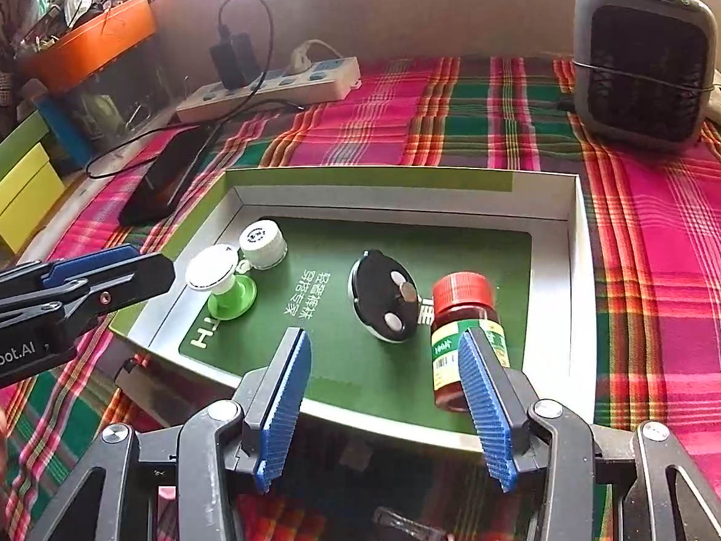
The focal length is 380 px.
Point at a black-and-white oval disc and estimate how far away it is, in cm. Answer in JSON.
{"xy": [384, 299], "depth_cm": 17.2}
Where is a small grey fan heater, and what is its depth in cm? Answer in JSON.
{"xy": [645, 66], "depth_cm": 20.6}
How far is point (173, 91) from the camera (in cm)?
58.4
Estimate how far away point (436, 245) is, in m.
0.220
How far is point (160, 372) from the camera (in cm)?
18.4
